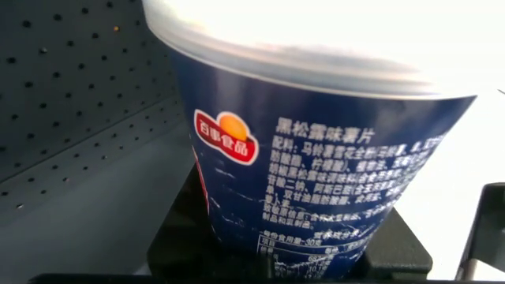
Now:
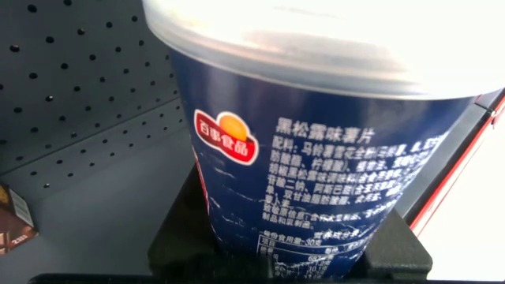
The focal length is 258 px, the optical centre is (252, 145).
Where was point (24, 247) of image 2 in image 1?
out of view
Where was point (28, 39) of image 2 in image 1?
out of view
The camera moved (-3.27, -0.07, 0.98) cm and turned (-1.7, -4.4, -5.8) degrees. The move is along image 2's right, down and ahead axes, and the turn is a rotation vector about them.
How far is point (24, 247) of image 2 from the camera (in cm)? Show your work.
Match in image 1: out of view, so can't triangulate
Estimated depth ~ 25.5 cm
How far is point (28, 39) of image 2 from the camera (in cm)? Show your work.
Match in image 1: out of view, so can't triangulate
Estimated depth ~ 20.3 cm
